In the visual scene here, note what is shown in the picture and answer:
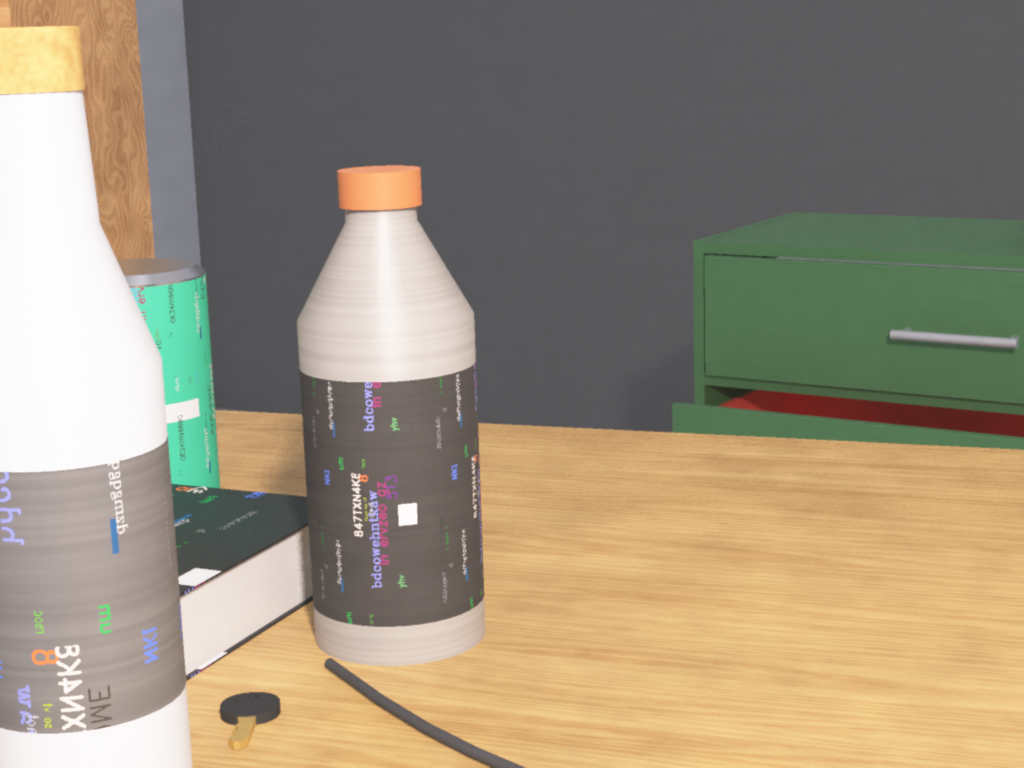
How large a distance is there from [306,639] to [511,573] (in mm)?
106

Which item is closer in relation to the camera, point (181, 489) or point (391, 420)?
point (391, 420)

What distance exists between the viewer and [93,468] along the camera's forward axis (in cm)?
45.8

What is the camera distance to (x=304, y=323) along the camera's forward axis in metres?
0.610

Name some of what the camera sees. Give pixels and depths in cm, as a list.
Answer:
- bottle [391, 436]: 60.1 cm

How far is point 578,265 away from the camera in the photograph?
4343 mm

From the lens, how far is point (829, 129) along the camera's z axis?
12.858ft

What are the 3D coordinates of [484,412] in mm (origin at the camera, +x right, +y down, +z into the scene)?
(-74, 77, 4589)

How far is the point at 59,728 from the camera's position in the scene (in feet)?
1.539

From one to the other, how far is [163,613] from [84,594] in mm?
27

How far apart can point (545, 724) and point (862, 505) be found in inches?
11.29

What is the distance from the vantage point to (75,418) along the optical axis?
0.453 m

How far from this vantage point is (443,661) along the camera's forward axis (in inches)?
24.47

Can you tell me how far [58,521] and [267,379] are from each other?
179.40 inches

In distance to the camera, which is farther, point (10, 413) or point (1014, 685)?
point (1014, 685)

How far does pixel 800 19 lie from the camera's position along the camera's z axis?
3.904m

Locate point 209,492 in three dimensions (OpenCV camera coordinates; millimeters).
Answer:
(-131, 47, 734)

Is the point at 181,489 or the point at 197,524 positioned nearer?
the point at 197,524
